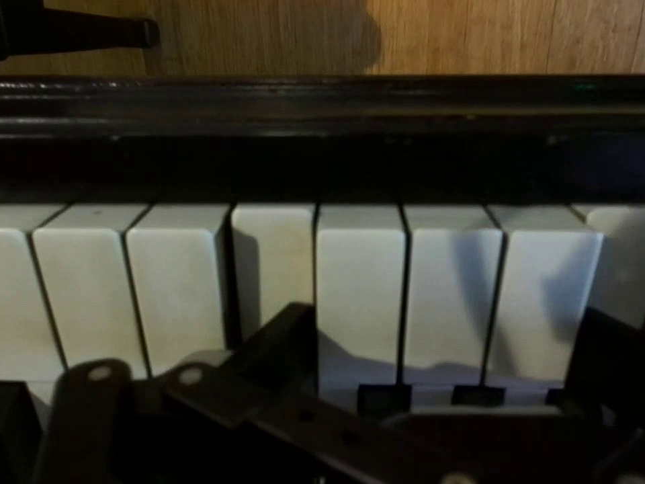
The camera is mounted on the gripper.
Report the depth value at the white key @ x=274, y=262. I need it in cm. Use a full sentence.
From where the picture was taken, the white key @ x=274, y=262 is about 13.3 cm away.
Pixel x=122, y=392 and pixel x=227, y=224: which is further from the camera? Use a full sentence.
Given pixel x=122, y=392 and pixel x=227, y=224, the farther one from the lens is pixel x=227, y=224.
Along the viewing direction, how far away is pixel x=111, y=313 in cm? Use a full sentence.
Pixel x=111, y=313 lies at roughly 13.3 cm from the camera.
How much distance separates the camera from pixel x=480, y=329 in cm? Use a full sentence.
The picture puts pixel x=480, y=329 at a depth of 13.1 cm.
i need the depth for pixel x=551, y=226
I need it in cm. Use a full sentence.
Pixel x=551, y=226 sits 12.1 cm from the camera.
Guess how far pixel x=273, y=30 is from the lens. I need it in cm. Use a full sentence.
By my estimate, pixel x=273, y=30 is 79.2 cm from the camera.
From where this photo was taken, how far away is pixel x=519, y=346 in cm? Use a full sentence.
The distance from the camera to pixel x=519, y=346 is 13.2 cm.
